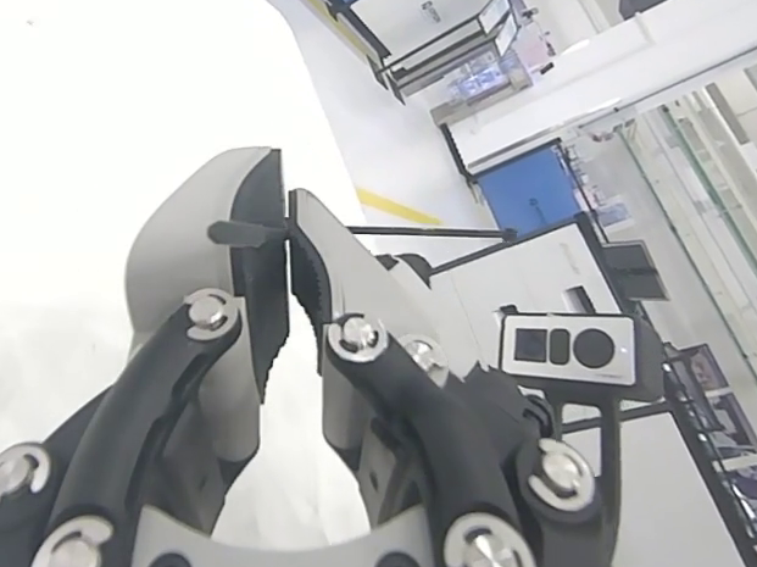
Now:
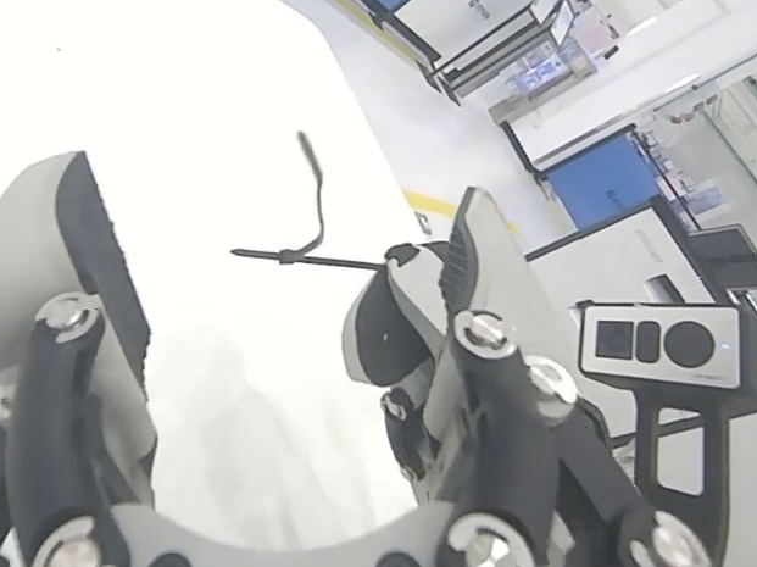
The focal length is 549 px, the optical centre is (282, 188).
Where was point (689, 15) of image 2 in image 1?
[618, 41]
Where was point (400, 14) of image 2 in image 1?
[355, 7]
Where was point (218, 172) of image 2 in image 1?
[187, 159]
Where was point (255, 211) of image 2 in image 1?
hidden
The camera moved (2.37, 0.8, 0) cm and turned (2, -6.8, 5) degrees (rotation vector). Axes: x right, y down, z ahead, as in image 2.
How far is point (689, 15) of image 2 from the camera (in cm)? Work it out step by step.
In image 1: (618, 41)
Lens distortion: small
Without the rotation = (618, 41) rotated by (-2, 6.8, -5) degrees = (696, 16)
Parallax in x = 696 - 689 = 7 px, too small to triangulate
Estimated depth ≈ 319.9 cm
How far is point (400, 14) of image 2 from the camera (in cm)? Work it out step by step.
In image 1: (355, 7)
Lens distortion: small
Without the rotation = (355, 7) rotated by (-2, 6.8, -5) degrees = (406, 16)
Parallax in x = 406 - 400 = 6 px, too small to triangulate
Estimated depth ≈ 373.7 cm
